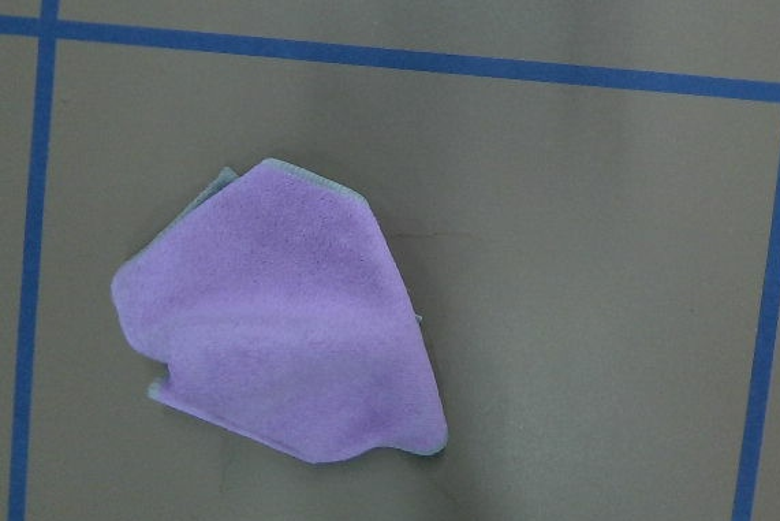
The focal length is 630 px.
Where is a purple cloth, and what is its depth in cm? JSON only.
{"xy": [286, 327], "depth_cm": 28.5}
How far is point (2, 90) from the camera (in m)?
0.350
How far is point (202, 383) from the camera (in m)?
0.264
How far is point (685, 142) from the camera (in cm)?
33.2
